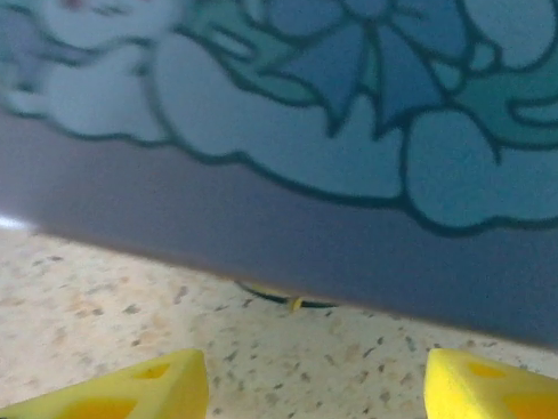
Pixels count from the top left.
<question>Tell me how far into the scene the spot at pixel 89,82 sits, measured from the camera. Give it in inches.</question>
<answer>about 1.7 in</answer>
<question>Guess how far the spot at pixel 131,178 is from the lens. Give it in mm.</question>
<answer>about 43 mm</answer>
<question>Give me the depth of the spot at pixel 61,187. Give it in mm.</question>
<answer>about 43 mm</answer>
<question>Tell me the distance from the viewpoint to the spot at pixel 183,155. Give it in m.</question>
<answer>about 0.042 m</answer>
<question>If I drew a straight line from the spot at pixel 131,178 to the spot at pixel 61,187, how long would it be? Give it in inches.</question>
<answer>about 0.3 in</answer>
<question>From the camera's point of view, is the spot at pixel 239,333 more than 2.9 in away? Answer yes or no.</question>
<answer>yes</answer>
